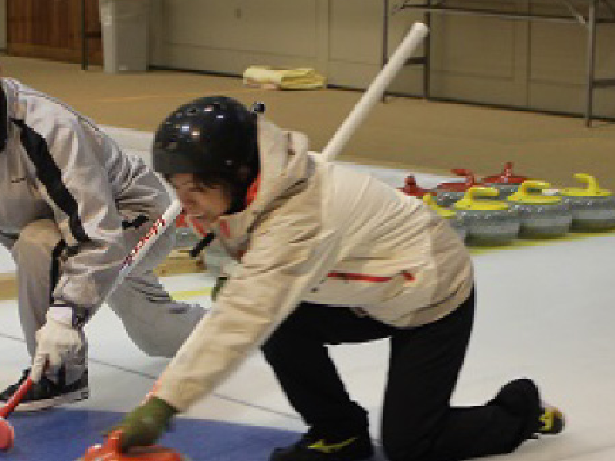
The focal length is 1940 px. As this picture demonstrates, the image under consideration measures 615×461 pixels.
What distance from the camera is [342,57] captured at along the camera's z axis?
13674 millimetres

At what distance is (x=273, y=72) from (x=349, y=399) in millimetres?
8775

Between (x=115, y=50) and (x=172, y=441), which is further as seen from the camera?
(x=115, y=50)

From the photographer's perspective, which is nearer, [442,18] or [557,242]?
[557,242]

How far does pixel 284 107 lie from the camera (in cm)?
1248

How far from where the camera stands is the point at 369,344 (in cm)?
626

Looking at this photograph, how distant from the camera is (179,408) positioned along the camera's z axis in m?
4.24

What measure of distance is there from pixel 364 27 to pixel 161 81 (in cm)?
164

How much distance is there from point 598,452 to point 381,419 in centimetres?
59

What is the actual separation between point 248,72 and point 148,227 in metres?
8.32

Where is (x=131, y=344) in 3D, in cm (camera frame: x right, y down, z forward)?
(-57, 37, 622)

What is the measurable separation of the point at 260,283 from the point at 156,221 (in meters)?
1.26

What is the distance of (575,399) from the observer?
5531 millimetres

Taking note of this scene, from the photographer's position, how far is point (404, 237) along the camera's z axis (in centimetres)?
468

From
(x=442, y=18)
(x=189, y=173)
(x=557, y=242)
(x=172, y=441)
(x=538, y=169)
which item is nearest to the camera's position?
(x=189, y=173)

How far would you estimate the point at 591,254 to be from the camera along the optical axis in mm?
7802

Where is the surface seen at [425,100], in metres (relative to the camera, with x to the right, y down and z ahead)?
(0.78, -0.86, 12.95)

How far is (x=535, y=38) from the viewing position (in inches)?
485

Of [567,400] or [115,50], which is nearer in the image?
[567,400]

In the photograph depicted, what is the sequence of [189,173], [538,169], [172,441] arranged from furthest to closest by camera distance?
1. [538,169]
2. [172,441]
3. [189,173]

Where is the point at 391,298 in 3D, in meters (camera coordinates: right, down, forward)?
(0.20, 0.16, 4.69)

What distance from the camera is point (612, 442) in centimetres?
510

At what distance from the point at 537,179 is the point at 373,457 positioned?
183 inches
